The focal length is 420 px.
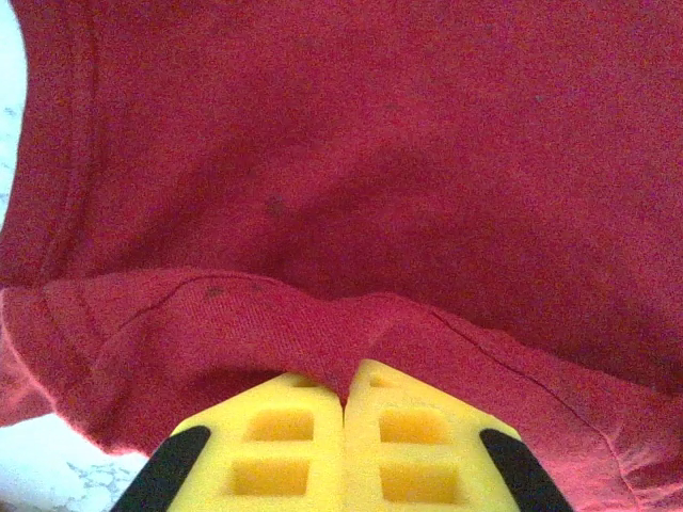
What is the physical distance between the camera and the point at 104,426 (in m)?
0.117

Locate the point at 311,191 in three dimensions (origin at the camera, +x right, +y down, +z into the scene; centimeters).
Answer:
(-1.1, -2.4, 16.3)

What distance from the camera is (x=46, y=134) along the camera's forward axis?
15.5 centimetres

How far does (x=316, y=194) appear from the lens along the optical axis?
0.536 feet

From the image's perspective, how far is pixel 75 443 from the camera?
204 mm

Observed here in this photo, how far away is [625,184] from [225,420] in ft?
0.573

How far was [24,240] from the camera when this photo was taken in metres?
0.166

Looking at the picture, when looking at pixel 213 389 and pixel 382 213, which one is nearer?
pixel 213 389

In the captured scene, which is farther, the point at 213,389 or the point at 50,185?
the point at 50,185

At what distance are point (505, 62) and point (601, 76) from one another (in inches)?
1.45

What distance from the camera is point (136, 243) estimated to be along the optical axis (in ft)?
0.550

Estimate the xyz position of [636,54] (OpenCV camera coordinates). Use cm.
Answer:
(10.8, -7.3, 15.1)

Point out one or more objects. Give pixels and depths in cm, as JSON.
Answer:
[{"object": "white grey-veined marble desk", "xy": [43, 469], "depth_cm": 20.9}, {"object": "deep red cloth t-shirt", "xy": [406, 160], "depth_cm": 16.0}]

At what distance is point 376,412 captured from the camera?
7.0 cm

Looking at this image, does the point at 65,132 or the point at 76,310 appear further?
the point at 65,132

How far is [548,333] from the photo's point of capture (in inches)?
7.36

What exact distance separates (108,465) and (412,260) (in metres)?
0.184

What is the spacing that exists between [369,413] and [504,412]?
0.097 metres
